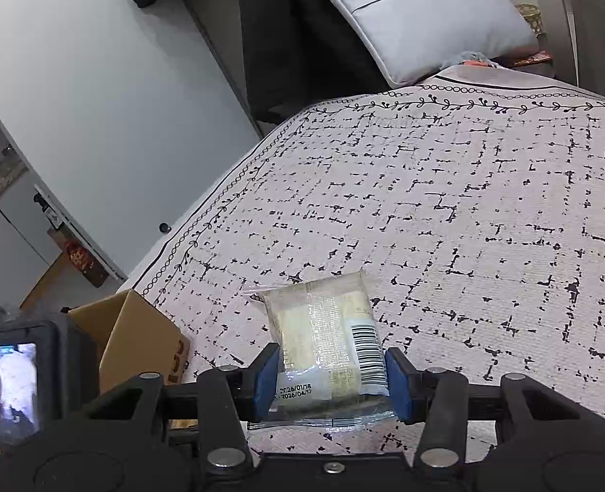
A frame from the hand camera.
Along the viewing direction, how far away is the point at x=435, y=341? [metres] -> 0.239 m
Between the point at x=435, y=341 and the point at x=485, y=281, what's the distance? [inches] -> 2.4 in
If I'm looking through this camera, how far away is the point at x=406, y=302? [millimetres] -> 279 mm
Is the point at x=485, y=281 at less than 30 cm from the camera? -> yep
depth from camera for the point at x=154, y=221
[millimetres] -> 1464 mm
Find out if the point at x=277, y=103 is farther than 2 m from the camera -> nope
